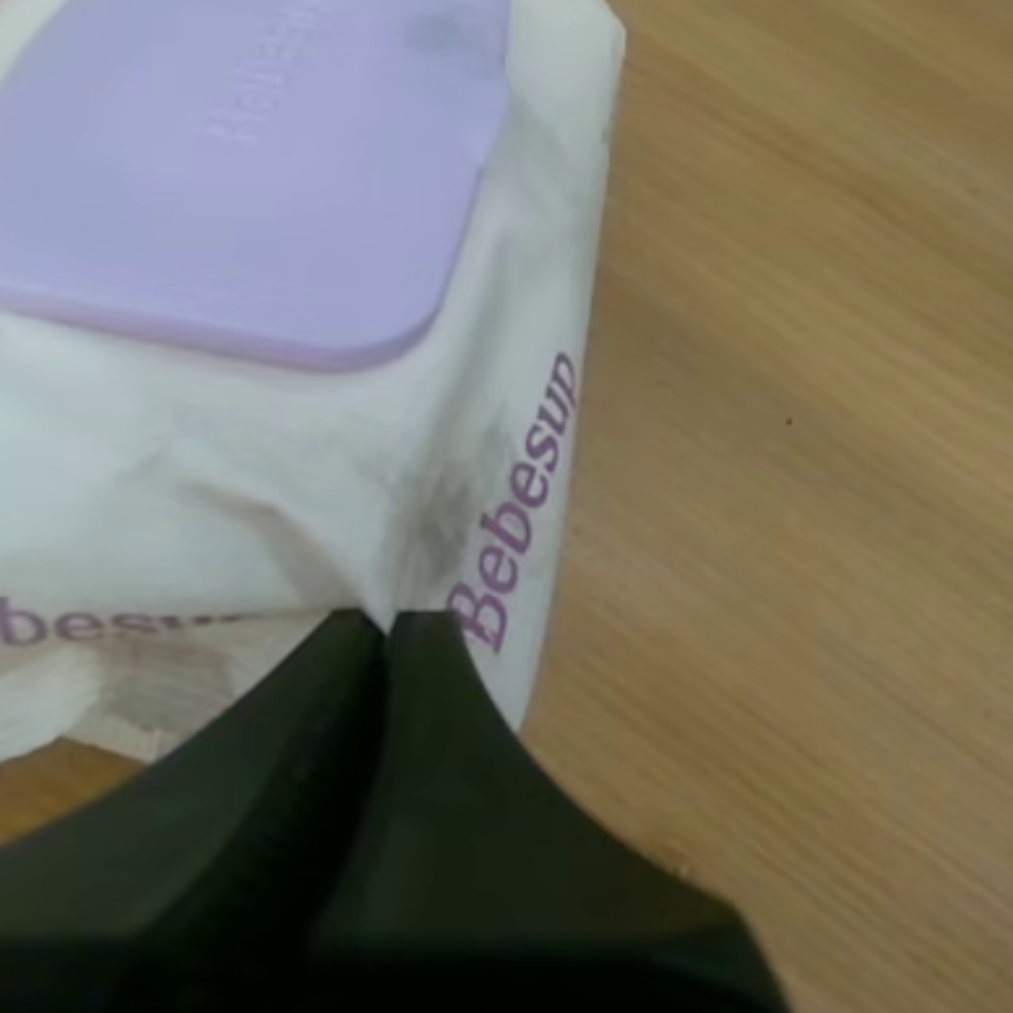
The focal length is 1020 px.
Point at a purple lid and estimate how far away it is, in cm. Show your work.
Position in the image: (227, 160)
Edges: (4, 80), (478, 178)
Span in pixels = sqrt((478 - 4)^2 + (178 - 80)^2) = 484 px
Physical span ≈ 7.0 cm
Depth = focal length * physical span / span in pixels = 1020 * 7.0 / 484 = 14.8 cm
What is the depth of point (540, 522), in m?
0.149
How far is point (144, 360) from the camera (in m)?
0.129
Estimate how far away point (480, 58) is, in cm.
16.9
